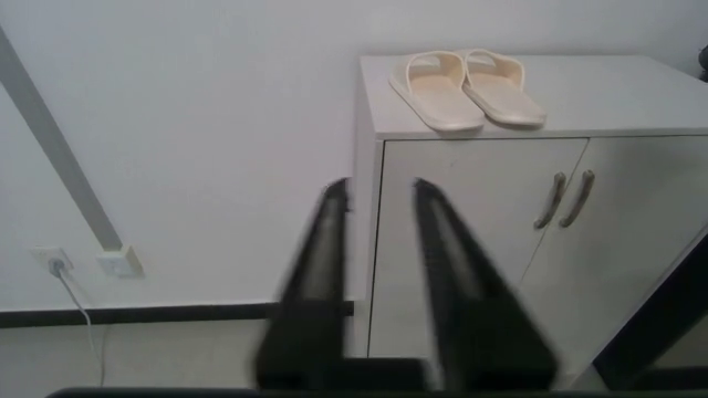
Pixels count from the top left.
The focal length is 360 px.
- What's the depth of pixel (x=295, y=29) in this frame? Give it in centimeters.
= 51.6
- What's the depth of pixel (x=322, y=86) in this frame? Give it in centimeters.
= 56.8
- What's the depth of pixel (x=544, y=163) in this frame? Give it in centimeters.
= 38.9
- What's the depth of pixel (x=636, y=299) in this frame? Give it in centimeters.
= 56.4
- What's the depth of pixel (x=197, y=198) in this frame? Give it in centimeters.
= 67.2
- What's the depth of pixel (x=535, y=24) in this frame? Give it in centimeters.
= 54.5
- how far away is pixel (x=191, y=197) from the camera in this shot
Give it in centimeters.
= 67.2
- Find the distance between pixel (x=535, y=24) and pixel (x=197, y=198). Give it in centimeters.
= 64.2
